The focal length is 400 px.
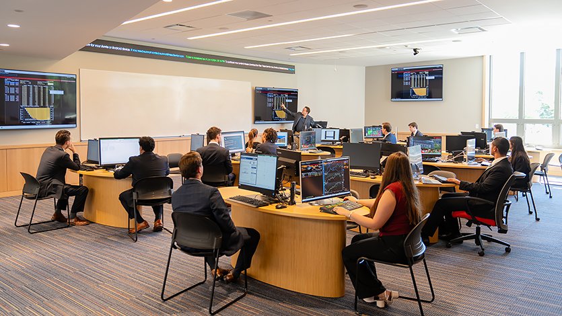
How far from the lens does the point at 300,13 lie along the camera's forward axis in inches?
254

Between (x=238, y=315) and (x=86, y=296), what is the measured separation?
1.40 meters

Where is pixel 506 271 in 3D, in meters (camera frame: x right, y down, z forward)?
(2.32, 1.17, 4.09)

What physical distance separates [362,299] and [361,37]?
6528mm

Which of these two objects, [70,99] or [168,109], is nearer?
[70,99]

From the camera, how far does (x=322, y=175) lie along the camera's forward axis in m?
3.78

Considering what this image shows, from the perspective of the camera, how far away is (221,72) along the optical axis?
1089 cm

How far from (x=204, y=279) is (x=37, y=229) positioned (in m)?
3.09

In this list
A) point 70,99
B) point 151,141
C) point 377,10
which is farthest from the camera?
point 70,99

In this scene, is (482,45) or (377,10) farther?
(482,45)

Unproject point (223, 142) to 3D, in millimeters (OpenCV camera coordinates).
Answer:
(-1045, -285, 7188)

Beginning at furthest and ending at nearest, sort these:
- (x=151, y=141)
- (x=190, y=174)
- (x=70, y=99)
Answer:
(x=70, y=99), (x=151, y=141), (x=190, y=174)

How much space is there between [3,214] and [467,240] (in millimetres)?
6835

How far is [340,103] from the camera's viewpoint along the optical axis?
1400 cm

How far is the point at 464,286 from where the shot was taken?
372 centimetres

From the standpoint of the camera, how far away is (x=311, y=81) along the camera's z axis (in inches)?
527

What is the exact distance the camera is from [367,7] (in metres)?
6.08

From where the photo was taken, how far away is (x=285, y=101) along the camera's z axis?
12.6 metres

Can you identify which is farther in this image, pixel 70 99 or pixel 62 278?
pixel 70 99

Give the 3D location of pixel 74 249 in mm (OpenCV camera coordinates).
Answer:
(-2442, 1086, 4707)

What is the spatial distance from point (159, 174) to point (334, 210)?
2.77 metres

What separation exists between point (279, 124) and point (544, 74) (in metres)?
7.53

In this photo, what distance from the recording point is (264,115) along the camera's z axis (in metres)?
12.1
